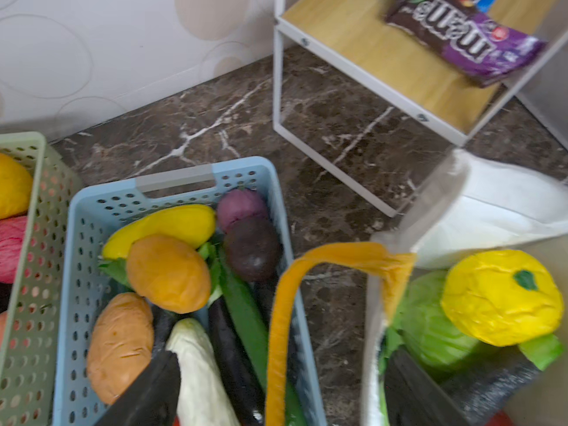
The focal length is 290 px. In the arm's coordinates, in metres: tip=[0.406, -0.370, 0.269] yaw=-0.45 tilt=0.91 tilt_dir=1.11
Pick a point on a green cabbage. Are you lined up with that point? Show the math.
Green cabbage: at (427, 330)
Where the gripper would land if lowered straight down: (273, 358)
Error right in the image ≈ 0.138 m
Error up in the image ≈ 0.021 m
Image right, in the arm's axes = (cos(yaw), sin(yaw)) = (cos(-0.45), sin(-0.45)) = (0.900, -0.435)
Image up, in the arm's axes = (-sin(yaw), cos(yaw)) = (0.435, 0.900)
Move = error right · image right + error up · image up = 0.138 · (0.900, -0.435) + 0.021 · (0.435, 0.900) = (0.133, -0.041) m
New position = tip + move = (0.406, -0.370) + (0.133, -0.041) = (0.539, -0.411) m
Length of the move = √(0.133² + (-0.041)²) = 0.139 m
Lined up (within 0.02 m)? 0.139 ≥ 0.02, so no
